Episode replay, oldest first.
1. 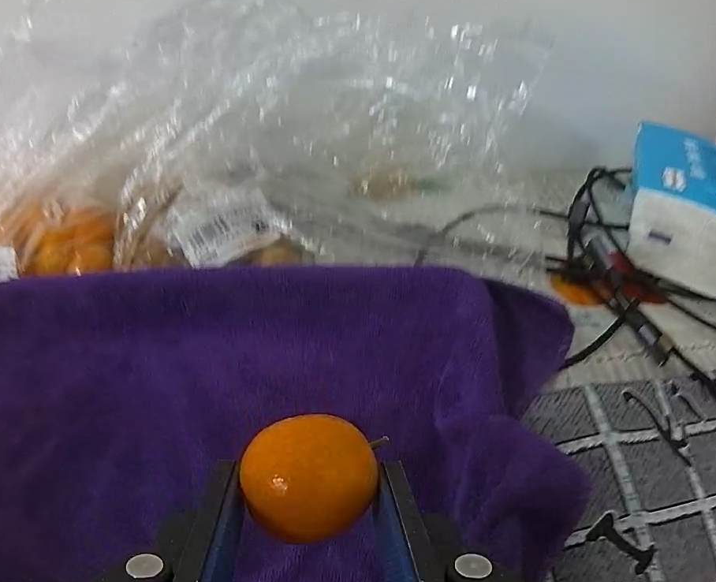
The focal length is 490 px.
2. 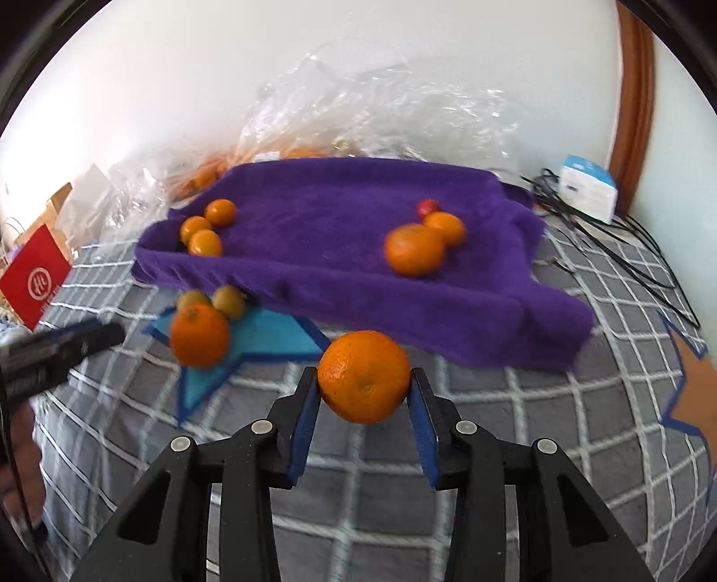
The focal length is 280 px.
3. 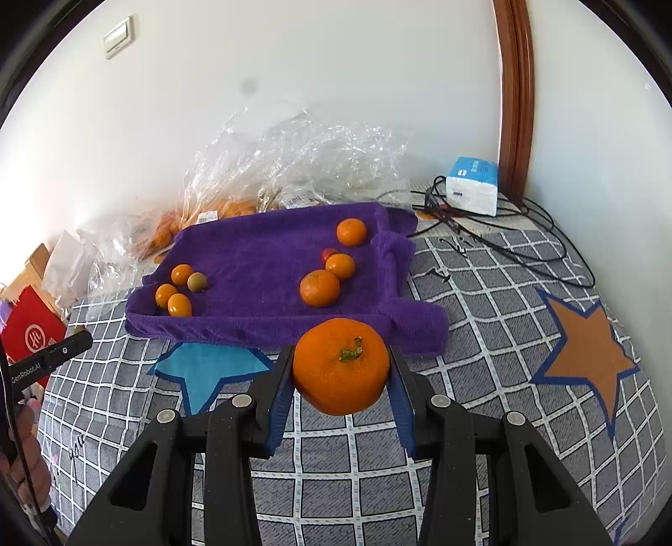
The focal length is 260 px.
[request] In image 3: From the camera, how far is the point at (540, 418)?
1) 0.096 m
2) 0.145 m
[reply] 2
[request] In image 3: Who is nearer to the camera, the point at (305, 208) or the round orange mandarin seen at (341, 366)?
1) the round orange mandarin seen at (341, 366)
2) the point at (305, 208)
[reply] 1
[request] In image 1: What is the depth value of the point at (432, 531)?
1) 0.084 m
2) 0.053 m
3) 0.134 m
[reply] 1
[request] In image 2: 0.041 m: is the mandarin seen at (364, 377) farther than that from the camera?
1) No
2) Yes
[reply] 2
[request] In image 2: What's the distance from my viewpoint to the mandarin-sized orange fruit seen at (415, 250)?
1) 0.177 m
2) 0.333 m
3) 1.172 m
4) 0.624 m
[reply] 1
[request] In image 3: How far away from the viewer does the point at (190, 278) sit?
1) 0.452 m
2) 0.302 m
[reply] 2
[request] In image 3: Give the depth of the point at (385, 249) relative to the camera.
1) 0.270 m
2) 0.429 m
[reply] 1
